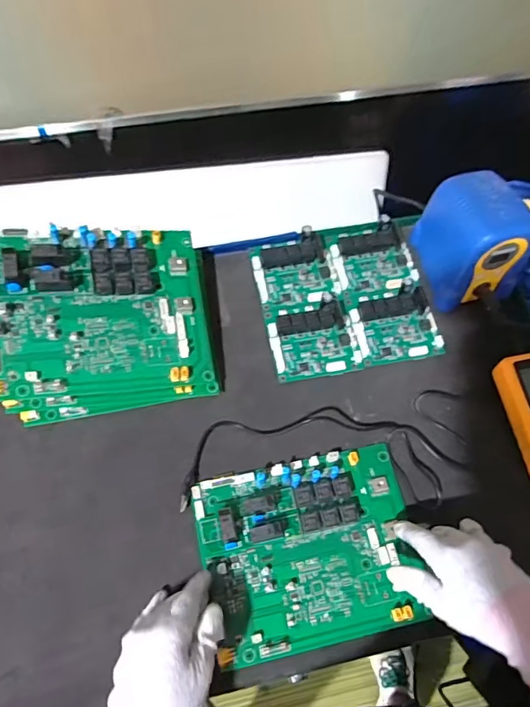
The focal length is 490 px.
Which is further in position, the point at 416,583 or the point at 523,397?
the point at 523,397

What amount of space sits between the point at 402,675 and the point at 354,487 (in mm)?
779

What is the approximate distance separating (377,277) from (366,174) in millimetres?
382

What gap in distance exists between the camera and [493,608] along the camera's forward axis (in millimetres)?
315

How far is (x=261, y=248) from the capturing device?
60.7 centimetres

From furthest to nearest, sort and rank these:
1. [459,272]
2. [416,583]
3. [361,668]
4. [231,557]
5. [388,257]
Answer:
[361,668] → [388,257] → [459,272] → [231,557] → [416,583]

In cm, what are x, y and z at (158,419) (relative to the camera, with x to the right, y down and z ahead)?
(-10.9, 7.0, 50.7)

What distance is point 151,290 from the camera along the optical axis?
52.5 cm

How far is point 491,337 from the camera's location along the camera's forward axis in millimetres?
536

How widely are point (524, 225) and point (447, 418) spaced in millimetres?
202

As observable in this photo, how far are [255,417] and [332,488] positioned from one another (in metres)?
0.11

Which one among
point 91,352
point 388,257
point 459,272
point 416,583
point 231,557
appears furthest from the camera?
point 388,257

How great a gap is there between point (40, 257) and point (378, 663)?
108.5cm

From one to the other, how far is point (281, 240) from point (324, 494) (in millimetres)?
312

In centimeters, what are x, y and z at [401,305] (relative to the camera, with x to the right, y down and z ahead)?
(15.4, -5.1, 56.3)

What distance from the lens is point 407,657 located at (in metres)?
0.98

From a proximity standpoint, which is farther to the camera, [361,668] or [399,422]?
[361,668]

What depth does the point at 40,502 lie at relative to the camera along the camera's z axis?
447mm

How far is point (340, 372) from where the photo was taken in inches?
20.95

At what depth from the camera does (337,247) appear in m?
0.61

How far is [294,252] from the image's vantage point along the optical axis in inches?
23.51

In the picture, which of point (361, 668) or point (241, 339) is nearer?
point (241, 339)

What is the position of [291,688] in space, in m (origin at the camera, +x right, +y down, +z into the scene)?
(0.062, 0.792, 1.050)
